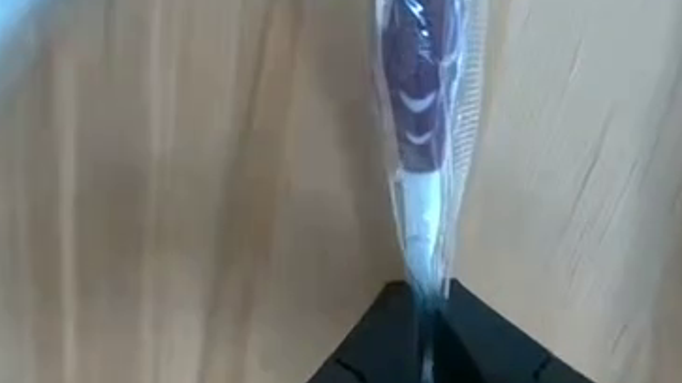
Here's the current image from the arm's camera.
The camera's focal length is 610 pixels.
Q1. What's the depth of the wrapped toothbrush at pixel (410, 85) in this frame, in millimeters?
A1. The wrapped toothbrush at pixel (410, 85) sits about 101 mm away.

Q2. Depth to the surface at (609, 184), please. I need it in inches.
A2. Depth: 4.4 in.

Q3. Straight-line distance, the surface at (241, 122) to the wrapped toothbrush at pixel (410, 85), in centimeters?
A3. Around 2.9 cm, point to point.

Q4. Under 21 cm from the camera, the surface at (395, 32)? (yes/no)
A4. Yes

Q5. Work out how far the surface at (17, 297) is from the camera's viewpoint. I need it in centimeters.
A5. Around 10.3 cm.

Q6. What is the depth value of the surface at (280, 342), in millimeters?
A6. 111 mm or so.

